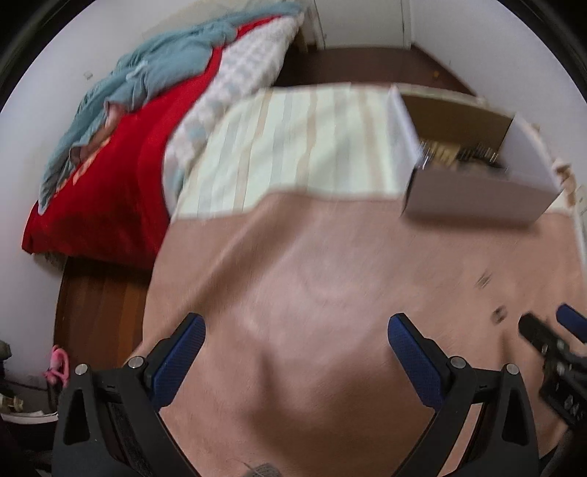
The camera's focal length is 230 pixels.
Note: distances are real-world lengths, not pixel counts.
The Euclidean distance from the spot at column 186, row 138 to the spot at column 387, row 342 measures 15 in.
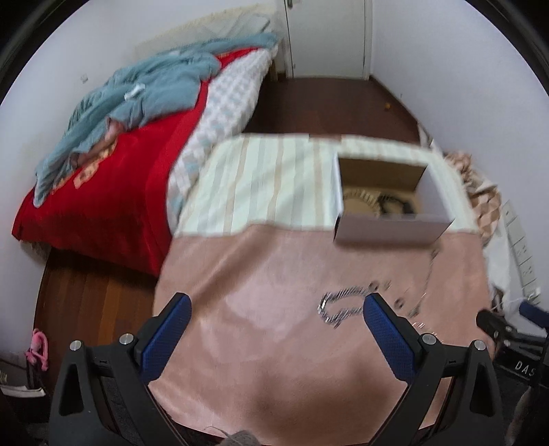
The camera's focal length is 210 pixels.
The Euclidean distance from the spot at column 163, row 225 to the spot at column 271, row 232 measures 9 in.
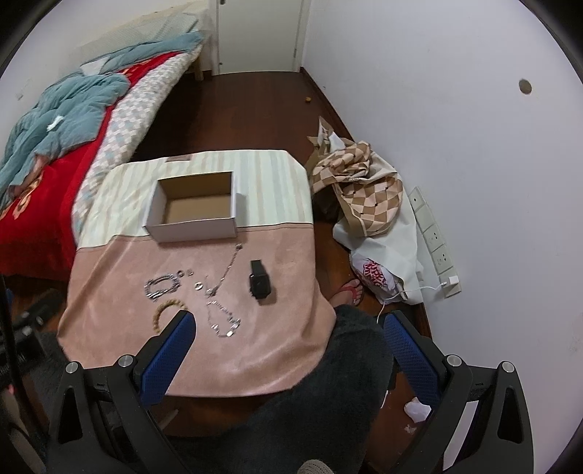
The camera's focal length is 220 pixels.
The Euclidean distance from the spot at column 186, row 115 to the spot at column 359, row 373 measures 72 in.
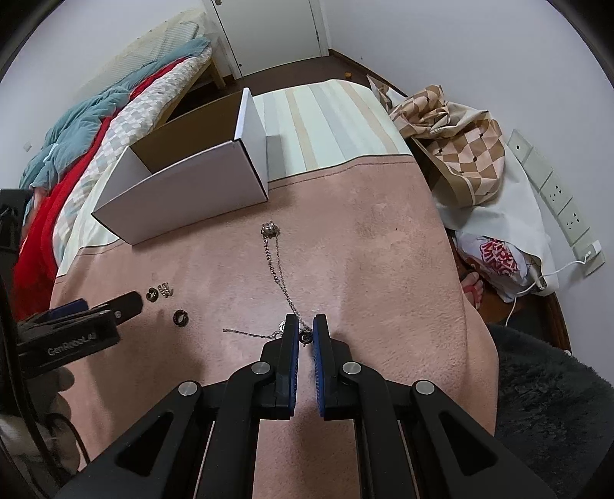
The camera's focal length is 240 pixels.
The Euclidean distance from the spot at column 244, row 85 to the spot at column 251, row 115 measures 78 in.
